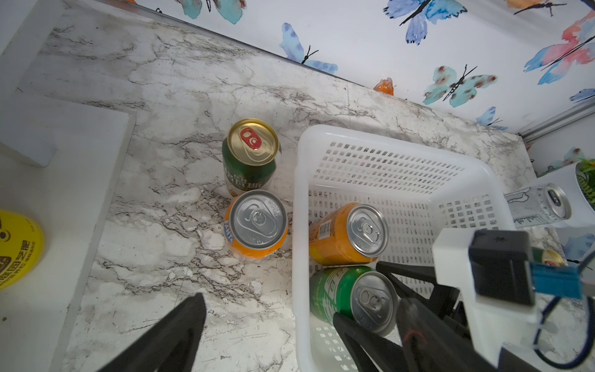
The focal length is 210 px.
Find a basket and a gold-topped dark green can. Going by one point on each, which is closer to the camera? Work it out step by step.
Basket: pixel (432, 189), depth ≈ 39.2 cm
Gold-topped dark green can: pixel (251, 149), depth ≈ 21.7 cm
Compare the depths: 21.7 < 39.2
Closer to the camera: gold-topped dark green can
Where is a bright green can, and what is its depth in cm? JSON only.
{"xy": [354, 291], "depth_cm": 19.9}
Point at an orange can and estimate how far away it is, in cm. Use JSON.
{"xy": [348, 239], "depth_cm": 21.4}
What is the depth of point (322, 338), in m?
0.249
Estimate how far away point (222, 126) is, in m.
0.338
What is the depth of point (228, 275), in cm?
27.5
